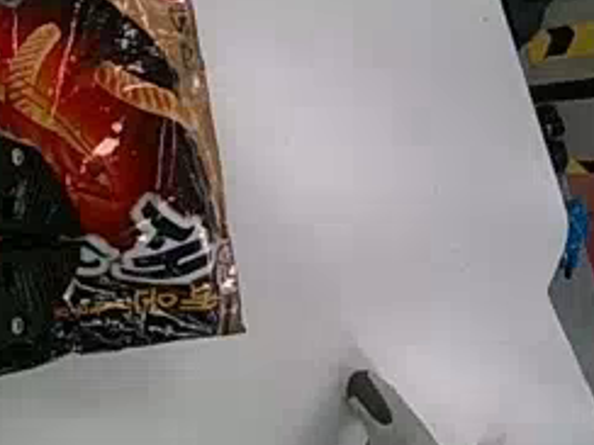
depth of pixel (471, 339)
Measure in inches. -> Looks like 20.7 inches.
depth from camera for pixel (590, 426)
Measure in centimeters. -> Around 94.1 centimeters.
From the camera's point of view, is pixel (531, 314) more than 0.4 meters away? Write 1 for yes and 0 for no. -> 1
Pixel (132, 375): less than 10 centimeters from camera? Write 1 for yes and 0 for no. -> 0
